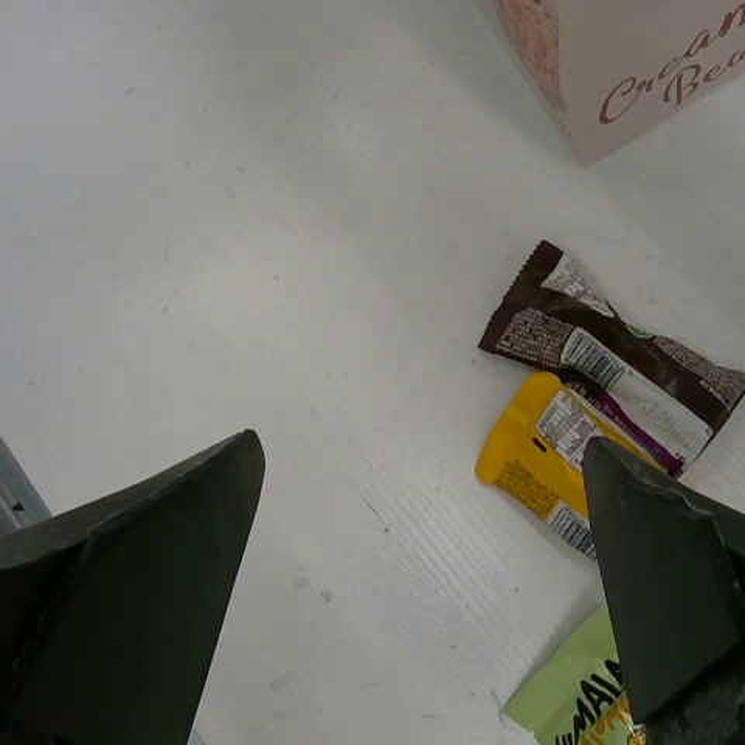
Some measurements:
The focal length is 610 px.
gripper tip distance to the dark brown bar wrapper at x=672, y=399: 16cm
